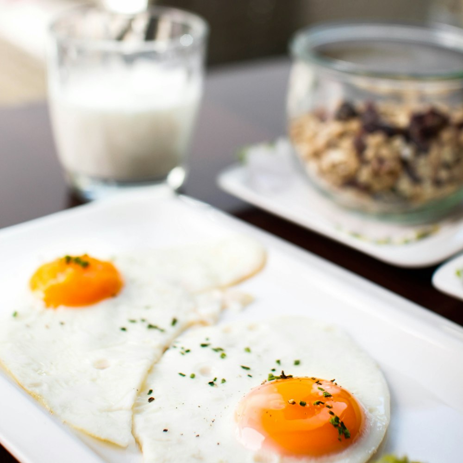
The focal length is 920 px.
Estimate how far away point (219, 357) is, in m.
0.354
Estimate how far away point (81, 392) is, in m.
0.337
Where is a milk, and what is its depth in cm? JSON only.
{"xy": [124, 121], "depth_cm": 44.3}
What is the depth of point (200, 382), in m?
0.343
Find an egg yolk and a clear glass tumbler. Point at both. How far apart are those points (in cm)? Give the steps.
Egg yolk: pixel (299, 417), depth ≈ 32.4 cm
Clear glass tumbler: pixel (124, 95), depth ≈ 44.8 cm
Offset across the image ≈ 15.2 cm
Depth offset = 44.8 − 32.4 = 12.4 cm
Straight-line distance = √(offset across the image² + depth offset²) = √(15.2² + 12.4²) = 19.6 cm
